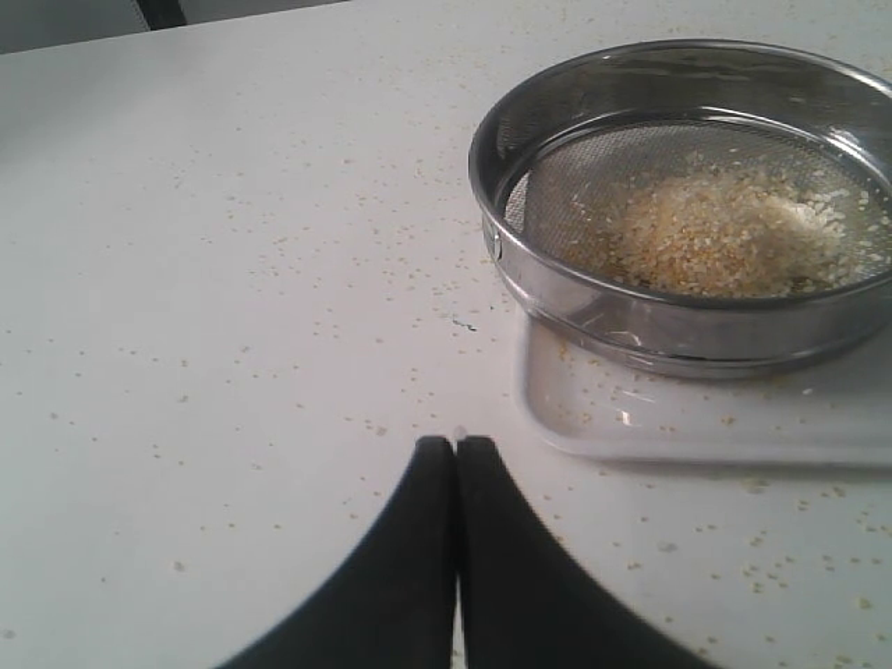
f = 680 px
TCP approach distance the sieve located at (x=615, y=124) (millimetres): 303
Euclidean distance to the white tray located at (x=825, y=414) from fingertips (millimetres): 203
vertical error from the gripper's centerline to the sieve, wrist view (millimetres): up by 30
